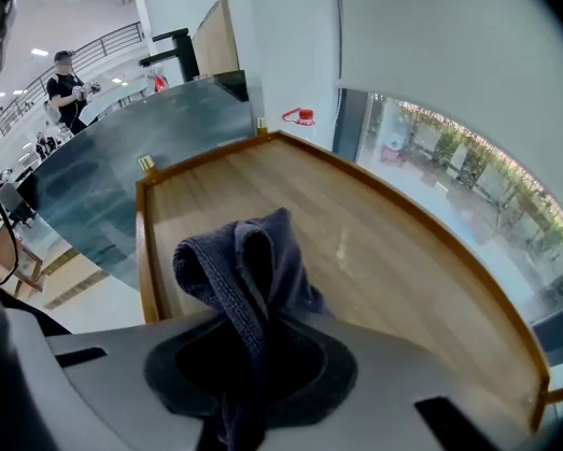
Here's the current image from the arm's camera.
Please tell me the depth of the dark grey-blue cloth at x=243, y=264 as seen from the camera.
89 millimetres

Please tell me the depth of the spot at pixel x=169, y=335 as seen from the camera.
55 millimetres

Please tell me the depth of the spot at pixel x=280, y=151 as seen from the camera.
282 millimetres

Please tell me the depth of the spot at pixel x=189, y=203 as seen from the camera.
192 millimetres

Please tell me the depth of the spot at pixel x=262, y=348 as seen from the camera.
78 millimetres

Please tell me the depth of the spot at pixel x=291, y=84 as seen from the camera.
302 millimetres

